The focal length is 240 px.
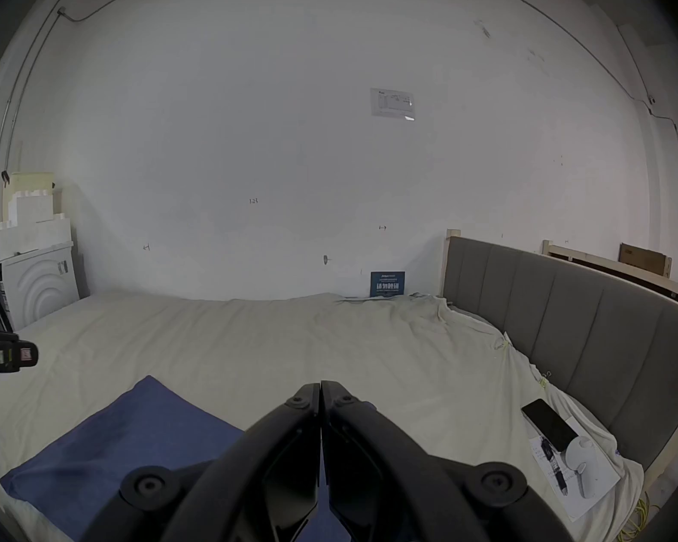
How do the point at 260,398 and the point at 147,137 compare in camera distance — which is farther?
the point at 147,137

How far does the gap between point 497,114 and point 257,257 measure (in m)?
1.595

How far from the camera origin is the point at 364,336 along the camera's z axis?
29.52 inches

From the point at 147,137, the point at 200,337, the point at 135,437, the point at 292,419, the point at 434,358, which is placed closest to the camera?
the point at 292,419

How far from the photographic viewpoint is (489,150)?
1.108m

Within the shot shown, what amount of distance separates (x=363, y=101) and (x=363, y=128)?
14.9 cm

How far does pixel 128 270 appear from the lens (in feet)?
3.494

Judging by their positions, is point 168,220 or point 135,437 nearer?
point 135,437

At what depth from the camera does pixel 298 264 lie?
45.51 inches

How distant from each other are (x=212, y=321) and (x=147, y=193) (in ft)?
2.743

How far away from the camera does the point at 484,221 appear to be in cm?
119.3

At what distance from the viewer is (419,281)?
4.035 feet

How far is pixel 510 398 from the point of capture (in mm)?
411

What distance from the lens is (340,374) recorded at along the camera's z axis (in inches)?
22.13

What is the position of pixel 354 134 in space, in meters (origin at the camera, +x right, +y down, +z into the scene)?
(0.080, -0.647, 1.049)

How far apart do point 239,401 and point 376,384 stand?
1.023ft

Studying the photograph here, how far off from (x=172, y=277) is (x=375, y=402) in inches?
46.58

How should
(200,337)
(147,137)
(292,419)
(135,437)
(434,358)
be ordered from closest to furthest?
1. (292,419)
2. (135,437)
3. (434,358)
4. (200,337)
5. (147,137)

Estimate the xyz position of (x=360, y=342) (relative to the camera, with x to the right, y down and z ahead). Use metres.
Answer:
(0.065, 0.215, 0.713)

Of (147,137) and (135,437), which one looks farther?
(147,137)

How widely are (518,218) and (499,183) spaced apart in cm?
25.0

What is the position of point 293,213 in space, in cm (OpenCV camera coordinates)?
(-21.2, -27.1, 110.3)

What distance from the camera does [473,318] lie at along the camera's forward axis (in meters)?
0.782
